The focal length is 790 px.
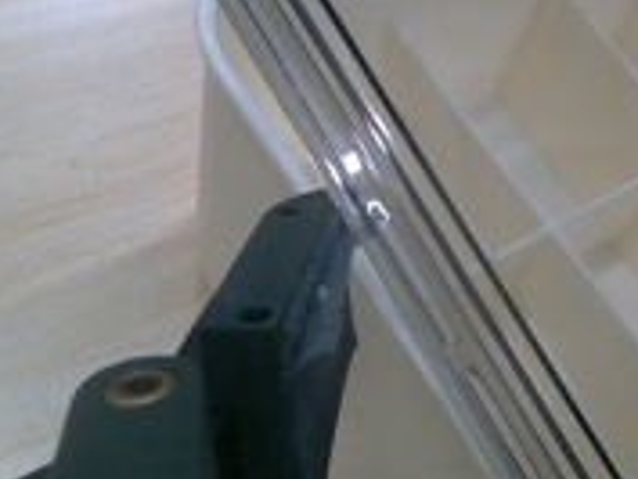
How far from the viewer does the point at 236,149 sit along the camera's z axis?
126mm

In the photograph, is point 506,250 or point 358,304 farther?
point 506,250

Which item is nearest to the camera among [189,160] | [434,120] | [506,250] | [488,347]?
[488,347]

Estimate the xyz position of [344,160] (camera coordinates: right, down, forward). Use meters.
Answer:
(0.003, -0.010, 0.095)

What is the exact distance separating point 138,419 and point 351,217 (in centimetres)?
3.7

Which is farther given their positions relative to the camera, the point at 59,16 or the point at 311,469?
the point at 59,16

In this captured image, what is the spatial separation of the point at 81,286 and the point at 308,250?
0.116 meters

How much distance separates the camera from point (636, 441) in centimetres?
16.0

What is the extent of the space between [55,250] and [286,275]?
0.125m

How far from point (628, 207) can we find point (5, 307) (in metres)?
0.149

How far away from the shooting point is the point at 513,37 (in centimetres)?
22.2

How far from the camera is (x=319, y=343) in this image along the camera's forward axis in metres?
0.084

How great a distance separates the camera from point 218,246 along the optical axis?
6.88 inches

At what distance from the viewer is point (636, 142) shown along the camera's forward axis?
0.658 ft

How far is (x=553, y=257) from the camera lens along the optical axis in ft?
0.538

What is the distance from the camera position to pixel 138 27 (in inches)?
9.12

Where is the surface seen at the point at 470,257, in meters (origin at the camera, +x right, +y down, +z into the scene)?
(0.018, 0.002, 0.089)

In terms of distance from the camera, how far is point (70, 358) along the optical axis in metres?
0.180

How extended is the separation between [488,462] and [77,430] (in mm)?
42

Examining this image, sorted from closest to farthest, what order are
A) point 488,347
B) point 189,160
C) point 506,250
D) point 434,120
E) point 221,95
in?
point 488,347, point 221,95, point 506,250, point 434,120, point 189,160

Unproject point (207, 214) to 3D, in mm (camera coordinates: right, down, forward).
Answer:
(-23, -6, 172)

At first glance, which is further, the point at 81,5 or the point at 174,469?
the point at 81,5

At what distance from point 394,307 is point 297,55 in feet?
0.110
